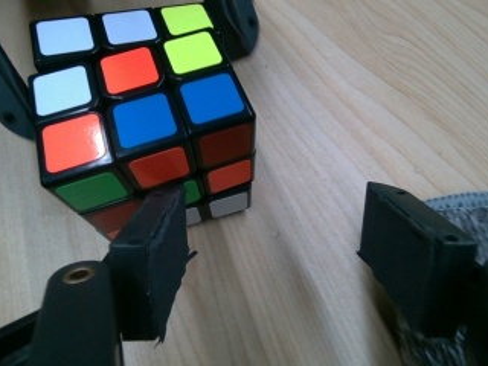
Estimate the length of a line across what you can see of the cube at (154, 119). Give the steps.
Physical span ≈ 4.9 cm
Endpoints: (38, 134), (251, 107)
Span in pixels = sqrt((251 - 38)^2 + (134 - 107)^2) = 215 px
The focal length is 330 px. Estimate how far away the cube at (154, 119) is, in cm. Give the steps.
Depth = focal length * physical span / span in pixels = 330 * 4.9 / 215 = 7.5 cm
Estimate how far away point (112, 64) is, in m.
0.081
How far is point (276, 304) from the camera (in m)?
0.122
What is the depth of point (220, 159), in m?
0.096
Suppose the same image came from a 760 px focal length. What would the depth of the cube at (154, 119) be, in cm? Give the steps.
Depth = focal length * physical span / span in pixels = 760 * 4.9 / 215 = 17.3 cm
